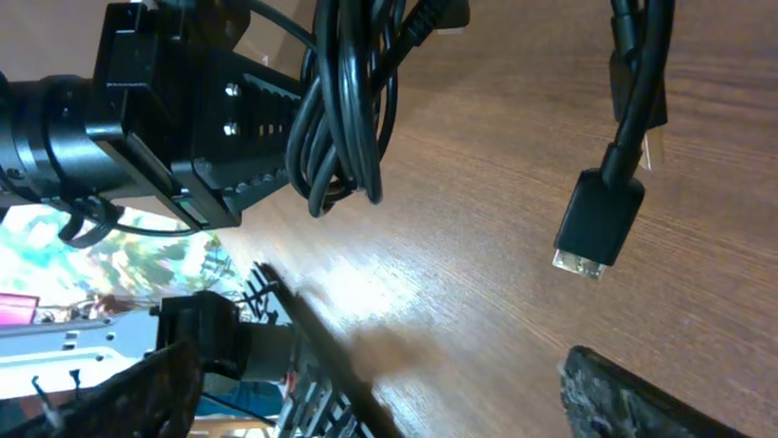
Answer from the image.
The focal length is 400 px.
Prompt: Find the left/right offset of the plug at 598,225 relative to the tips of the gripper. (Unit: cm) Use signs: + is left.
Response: -5

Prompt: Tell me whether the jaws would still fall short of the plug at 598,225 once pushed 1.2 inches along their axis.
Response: No.

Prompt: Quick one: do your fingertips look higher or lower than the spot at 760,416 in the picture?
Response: Higher.

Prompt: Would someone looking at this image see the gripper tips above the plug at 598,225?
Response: No.

